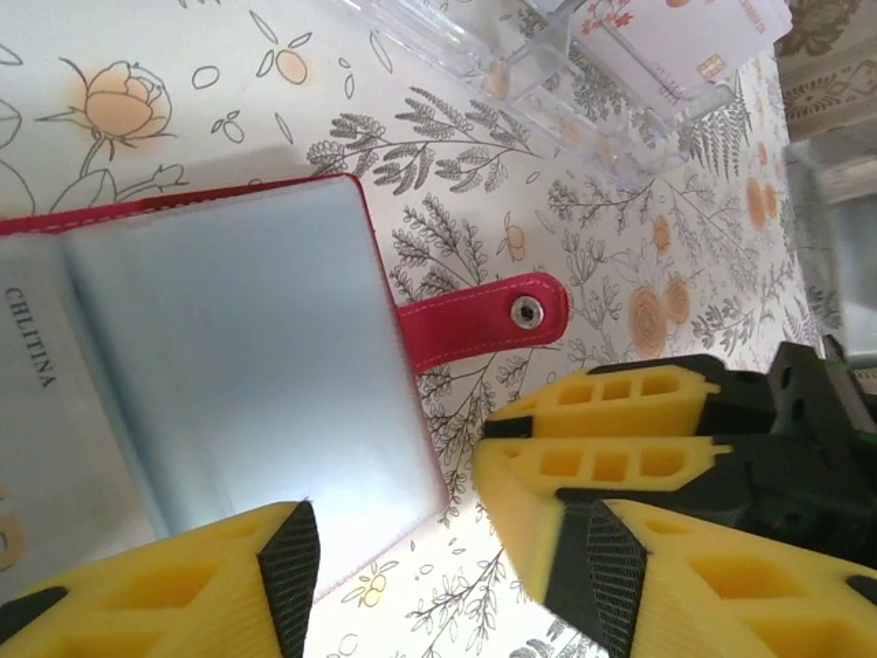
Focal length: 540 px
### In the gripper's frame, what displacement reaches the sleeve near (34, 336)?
left by 0.075 metres; up by 0.030 metres; forward by 0.015 metres

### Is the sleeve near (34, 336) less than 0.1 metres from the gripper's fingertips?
yes

